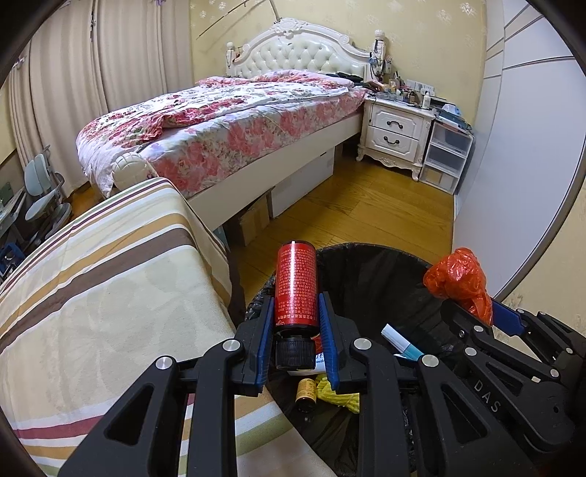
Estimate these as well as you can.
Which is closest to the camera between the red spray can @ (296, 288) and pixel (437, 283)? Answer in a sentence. The closer one is the red spray can @ (296, 288).
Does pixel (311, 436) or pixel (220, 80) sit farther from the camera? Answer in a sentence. The farther one is pixel (220, 80).
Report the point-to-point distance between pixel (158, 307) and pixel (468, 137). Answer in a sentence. I get 185.0 centimeters.
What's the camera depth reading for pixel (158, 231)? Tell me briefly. Approximately 20.9 centimeters.
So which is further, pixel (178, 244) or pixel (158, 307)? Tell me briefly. Pixel (178, 244), by depth.
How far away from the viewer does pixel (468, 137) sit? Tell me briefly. Roughly 110.9 centimeters.
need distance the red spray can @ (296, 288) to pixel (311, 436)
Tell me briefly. Close to 16.7 centimeters.
